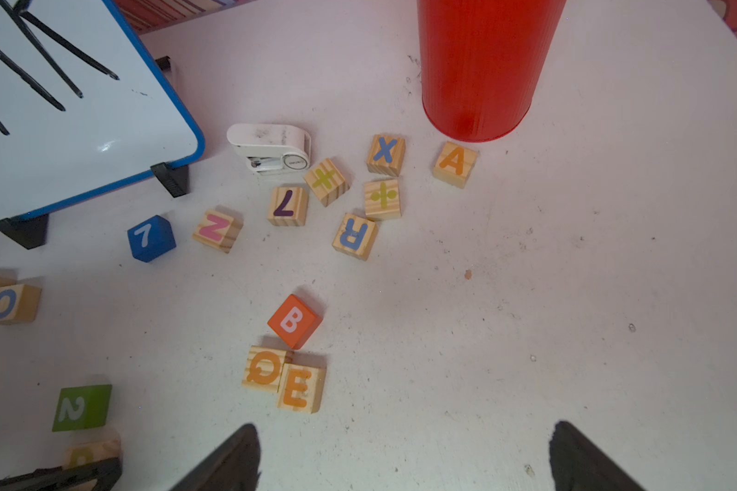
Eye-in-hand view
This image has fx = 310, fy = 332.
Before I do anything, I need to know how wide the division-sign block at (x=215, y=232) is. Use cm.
3.5 centimetres
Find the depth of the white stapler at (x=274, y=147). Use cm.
27.6 centimetres
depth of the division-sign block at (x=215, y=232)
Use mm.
279 millimetres
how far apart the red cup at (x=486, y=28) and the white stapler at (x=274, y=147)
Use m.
0.191 metres
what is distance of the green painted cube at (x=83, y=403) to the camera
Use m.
0.245 metres
